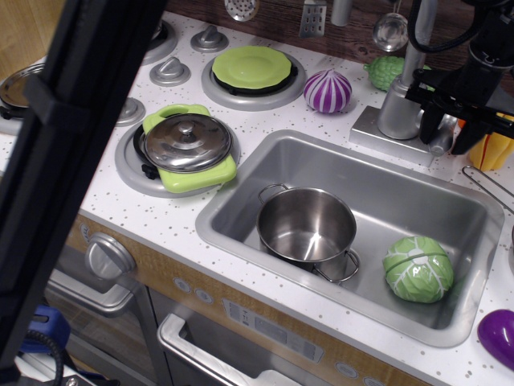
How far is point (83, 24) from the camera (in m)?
0.14
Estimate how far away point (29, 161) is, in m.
0.16
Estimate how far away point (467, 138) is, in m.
0.44
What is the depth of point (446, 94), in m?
0.43
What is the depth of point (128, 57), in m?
0.15
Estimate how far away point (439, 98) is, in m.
0.43
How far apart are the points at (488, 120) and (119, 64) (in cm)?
36.7
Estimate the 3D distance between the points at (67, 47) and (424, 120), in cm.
37.0
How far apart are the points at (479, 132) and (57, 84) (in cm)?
38.2
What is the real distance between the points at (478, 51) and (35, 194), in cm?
35.0
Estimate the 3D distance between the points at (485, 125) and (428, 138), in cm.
5.4
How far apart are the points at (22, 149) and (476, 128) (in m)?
0.38
